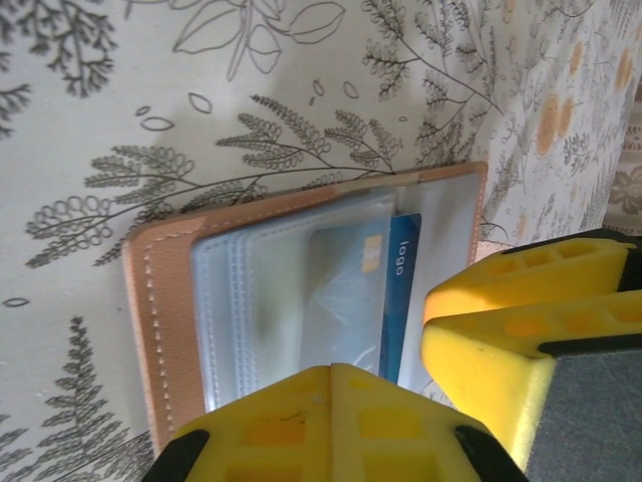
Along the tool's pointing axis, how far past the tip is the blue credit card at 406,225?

61 millimetres.

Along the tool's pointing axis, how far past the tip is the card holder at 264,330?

12 millimetres.

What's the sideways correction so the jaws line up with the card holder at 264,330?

17 millimetres to the left.

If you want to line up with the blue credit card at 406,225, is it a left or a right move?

Right.

